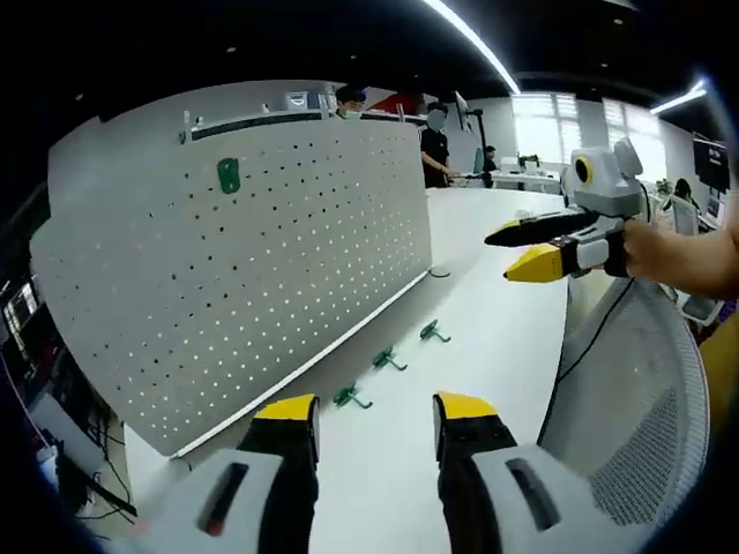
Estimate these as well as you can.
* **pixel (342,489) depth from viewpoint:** 19.4 centimeters
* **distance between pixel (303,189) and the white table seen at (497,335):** 38.0 centimeters
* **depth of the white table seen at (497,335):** 36.9 centimeters
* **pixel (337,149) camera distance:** 33.7 centimeters
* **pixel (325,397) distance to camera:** 32.2 centimeters
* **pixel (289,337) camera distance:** 34.5 centimeters
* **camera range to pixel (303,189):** 31.2 centimeters
